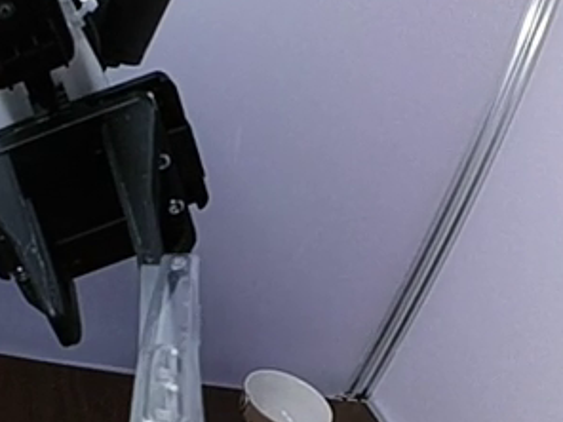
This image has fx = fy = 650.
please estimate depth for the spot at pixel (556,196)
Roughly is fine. Approximately 79 cm.
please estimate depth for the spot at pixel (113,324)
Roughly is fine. Approximately 77 cm.
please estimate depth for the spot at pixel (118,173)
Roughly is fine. Approximately 22 cm.
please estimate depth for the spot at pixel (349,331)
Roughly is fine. Approximately 97 cm.
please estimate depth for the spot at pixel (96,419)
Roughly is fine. Approximately 67 cm.
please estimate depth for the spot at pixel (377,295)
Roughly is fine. Approximately 96 cm.
